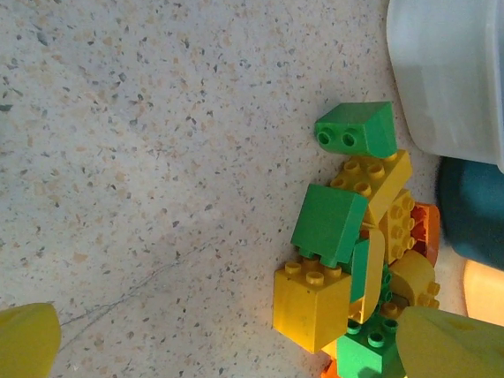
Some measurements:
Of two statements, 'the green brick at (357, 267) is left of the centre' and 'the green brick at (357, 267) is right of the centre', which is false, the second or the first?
The first
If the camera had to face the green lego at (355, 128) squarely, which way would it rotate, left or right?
Right
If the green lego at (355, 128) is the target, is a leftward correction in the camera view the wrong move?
Yes
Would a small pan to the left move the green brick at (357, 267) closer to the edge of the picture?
Yes
